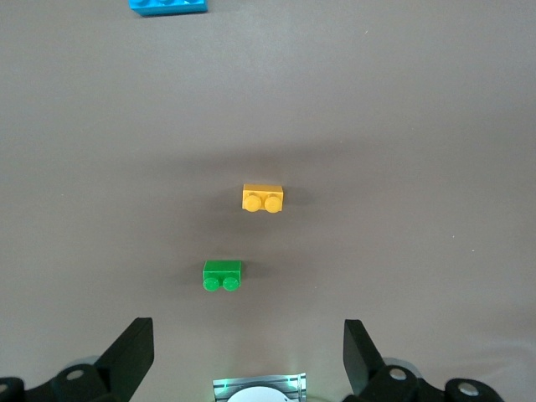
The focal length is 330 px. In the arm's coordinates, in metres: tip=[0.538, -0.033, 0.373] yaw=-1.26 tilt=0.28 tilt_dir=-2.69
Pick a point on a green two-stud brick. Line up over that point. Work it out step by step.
Green two-stud brick: at (223, 275)
Going straight down, the gripper lands at: (253, 157)
Gap right in the image: about -0.058 m
Gap up in the image: about -0.190 m
Image right, in the arm's axes = (cos(yaw), sin(yaw)) = (cos(-1.26), sin(-1.26)) = (0.306, -0.952)
Image up, in the arm's axes = (-sin(yaw), cos(yaw)) = (0.952, 0.306)
Move = gap right * image right + gap up * image up = -0.058 * (0.306, -0.952) + (-0.190) * (0.952, 0.306) = (-0.199, -0.003) m
New position = tip + move = (0.538, -0.033) + (-0.199, -0.003) = (0.339, -0.036) m
Length of the move = sqrt((-0.199)^2 + (-0.003)^2) = 0.199 m
Already lined up (within 0.02 m)? 0.199 >= 0.02, so no
